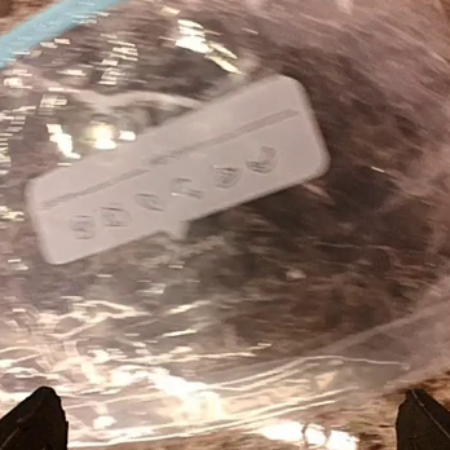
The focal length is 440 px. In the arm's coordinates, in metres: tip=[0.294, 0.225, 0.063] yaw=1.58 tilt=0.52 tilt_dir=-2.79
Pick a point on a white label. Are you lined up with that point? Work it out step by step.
White label: pixel (251, 144)
Where the gripper would land: (260, 351)
Gap right in the image: about -0.002 m
Gap up in the image: about 0.071 m
Image right, in the arm's axes = (cos(yaw), sin(yaw)) = (cos(1.58), sin(1.58)) = (-0.009, 1.000)
Image up, in the arm's axes = (-sin(yaw), cos(yaw)) = (-1.000, -0.009)
Move = gap right * image right + gap up * image up = -0.002 * (-0.009, 1.000) + 0.071 * (-1.000, -0.009) = (-0.071, -0.003) m
Target = tip + move = (0.294, 0.225) + (-0.071, -0.003) = (0.223, 0.222) m
Distance to move = sqrt((-0.071)^2 + (-0.003)^2) = 0.071 m
Lined up (within 0.02 m)? 0.071 >= 0.02, so no
